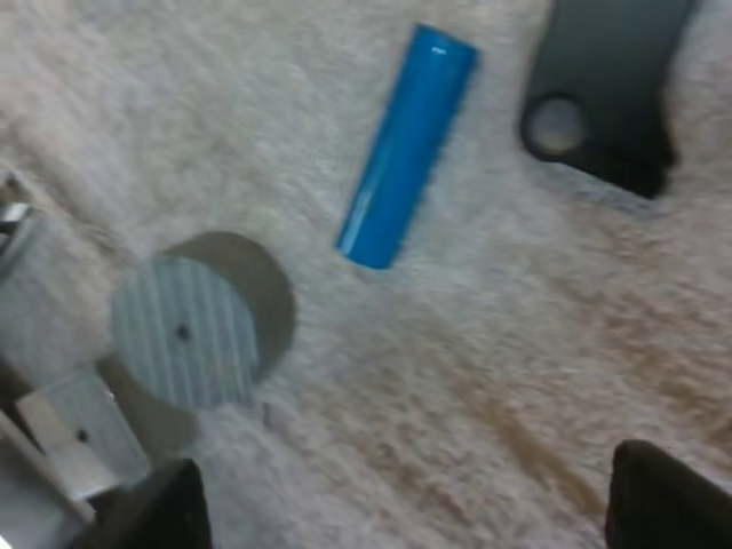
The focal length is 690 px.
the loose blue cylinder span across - 1.8 cm
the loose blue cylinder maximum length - 6.5 cm
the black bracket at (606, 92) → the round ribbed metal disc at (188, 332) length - 13.2 cm
